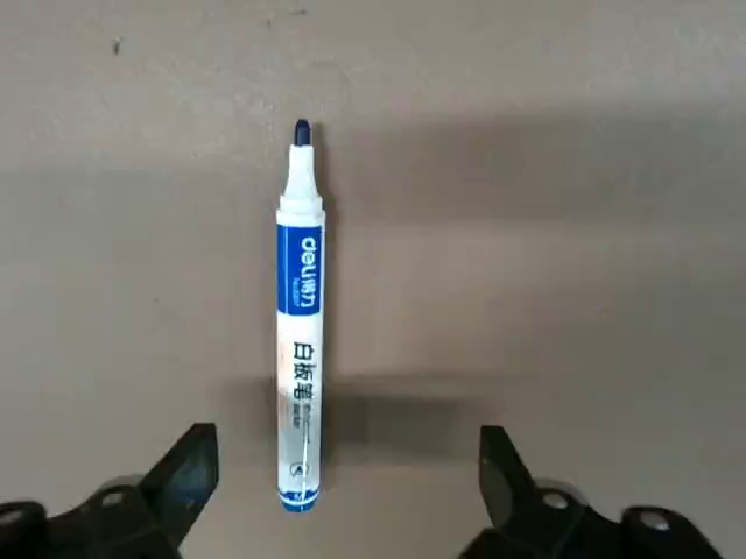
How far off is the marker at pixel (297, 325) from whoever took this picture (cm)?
Approximately 14.4 cm
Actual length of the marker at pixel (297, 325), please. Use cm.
Approximately 13.5 cm
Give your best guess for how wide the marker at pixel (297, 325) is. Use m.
Approximately 0.015 m
